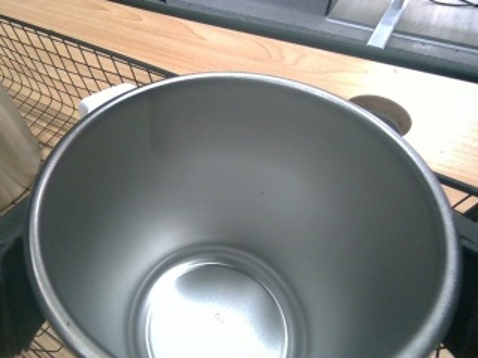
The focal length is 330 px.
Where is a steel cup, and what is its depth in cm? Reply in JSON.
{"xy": [235, 185], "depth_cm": 10.4}
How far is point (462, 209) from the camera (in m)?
0.200
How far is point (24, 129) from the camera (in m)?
0.224
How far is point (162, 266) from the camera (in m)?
0.113
